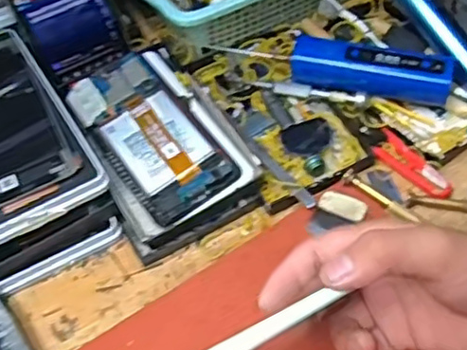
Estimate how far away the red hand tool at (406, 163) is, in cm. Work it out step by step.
Edges: (378, 129), (453, 191)
Actual size across the view ≈ 7.6 cm
Apparent size = √((453 − 378)² + (191 − 129)²) = 97 px
Focal length ≈ 630 px
Depth = focal length × actual size / apparent size = 630 × 7.6 / 97 = 49.4 cm
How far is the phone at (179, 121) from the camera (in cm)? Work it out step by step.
Edges: (105, 68), (208, 201)
Actual size across the view ≈ 13.1 cm
Apparent size = √((208 − 105)² + (201 − 68)²) = 168 px
Depth = focal length × actual size / apparent size = 630 × 13.1 / 168 = 49.1 cm
